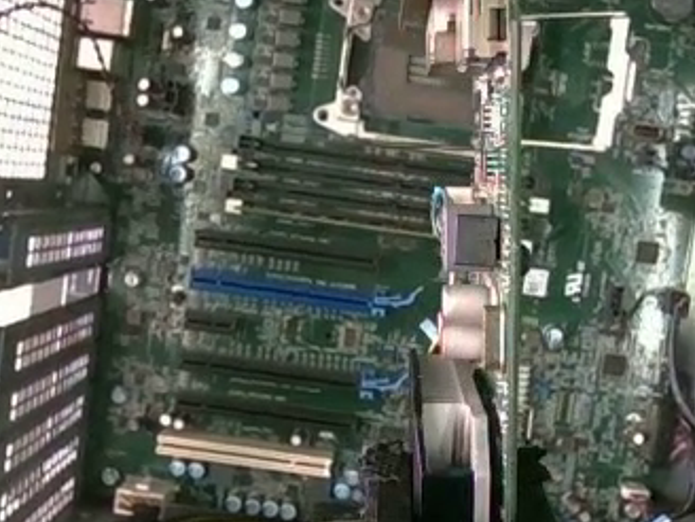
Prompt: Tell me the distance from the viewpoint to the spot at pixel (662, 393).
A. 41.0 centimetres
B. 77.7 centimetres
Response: A.

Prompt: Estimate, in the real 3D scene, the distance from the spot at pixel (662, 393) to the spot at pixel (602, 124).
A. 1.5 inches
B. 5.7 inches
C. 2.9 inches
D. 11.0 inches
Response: B.

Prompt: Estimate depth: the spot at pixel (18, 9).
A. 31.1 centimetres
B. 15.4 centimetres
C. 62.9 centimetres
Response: A.

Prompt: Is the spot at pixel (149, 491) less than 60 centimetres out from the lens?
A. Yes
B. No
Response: A.

